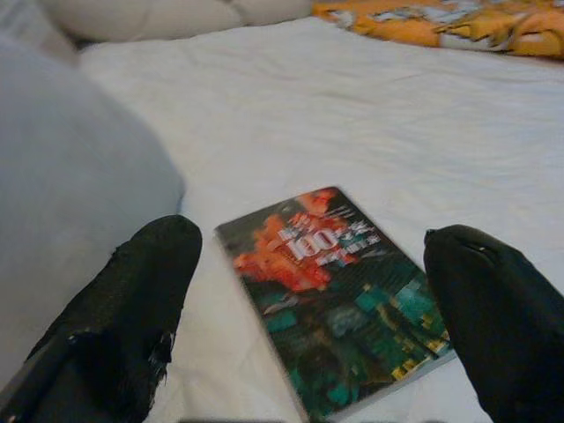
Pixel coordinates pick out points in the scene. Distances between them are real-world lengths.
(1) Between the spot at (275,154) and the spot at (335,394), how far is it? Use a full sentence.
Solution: The estimated distance from the spot at (275,154) to the spot at (335,394) is 12.9 inches.
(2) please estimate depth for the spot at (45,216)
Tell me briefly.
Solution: The camera depth at the spot at (45,216) is 6.6 inches.
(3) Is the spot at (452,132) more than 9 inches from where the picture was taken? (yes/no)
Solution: yes
